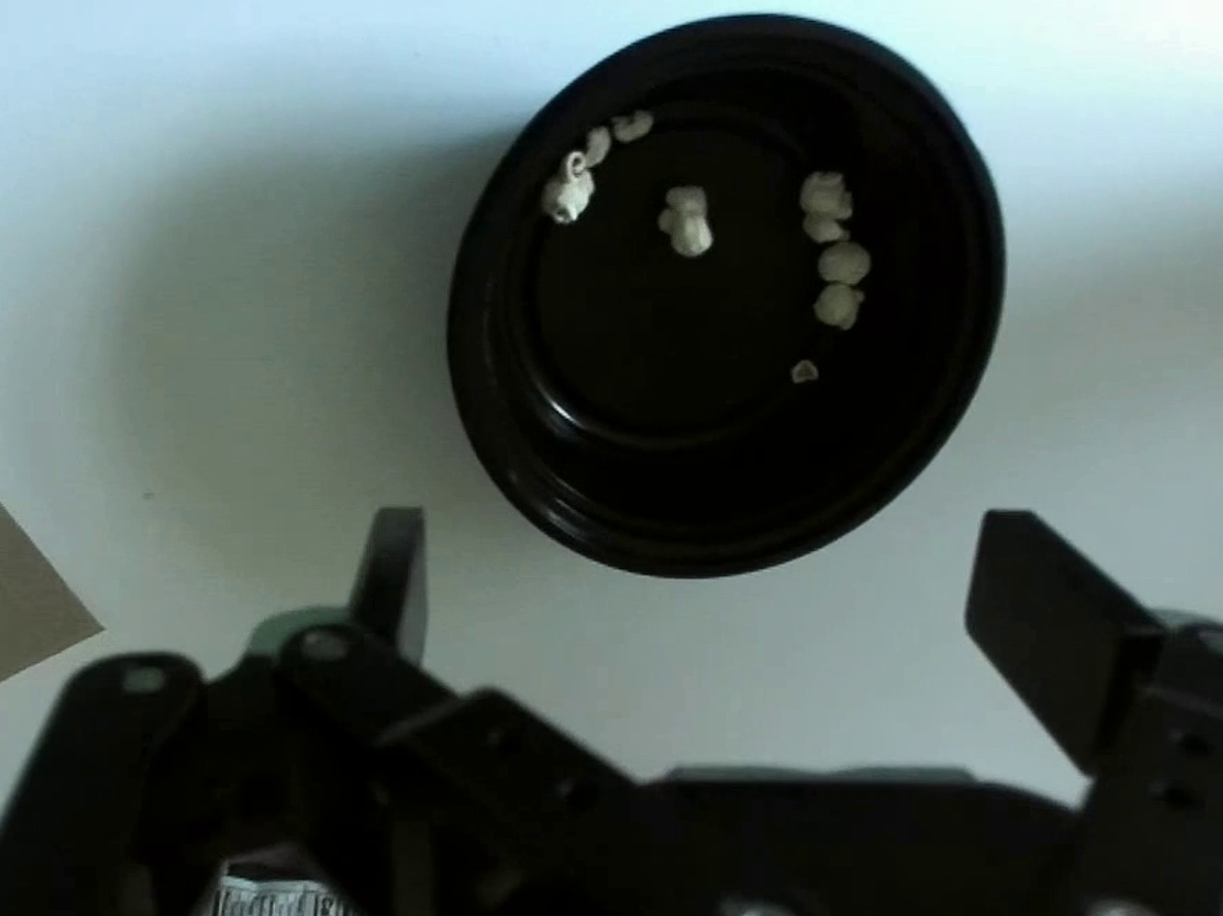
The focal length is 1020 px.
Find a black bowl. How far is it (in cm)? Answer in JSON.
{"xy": [692, 465], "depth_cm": 38.4}
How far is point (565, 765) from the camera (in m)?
0.088
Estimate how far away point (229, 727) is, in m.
0.111
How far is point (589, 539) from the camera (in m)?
0.336
